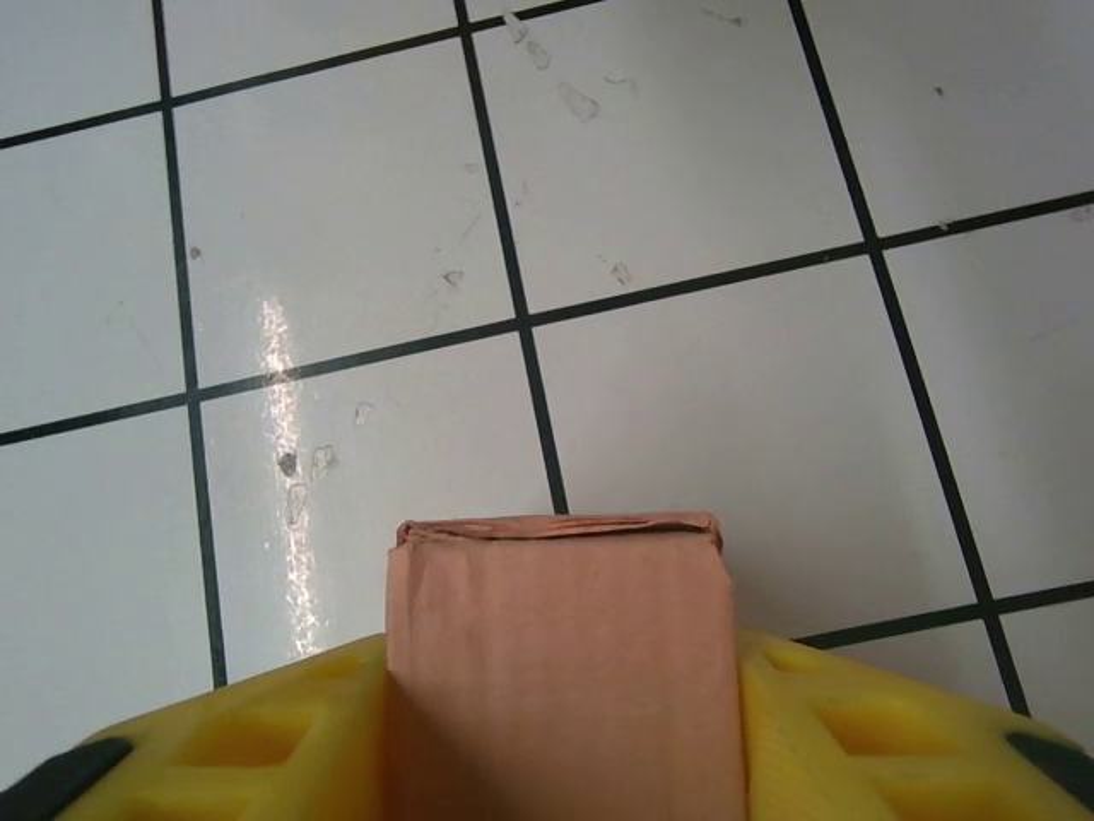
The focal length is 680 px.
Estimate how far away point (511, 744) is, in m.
0.077
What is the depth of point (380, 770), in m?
0.076
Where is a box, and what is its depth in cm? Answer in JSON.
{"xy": [564, 659], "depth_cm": 7.8}
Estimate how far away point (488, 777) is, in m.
0.077
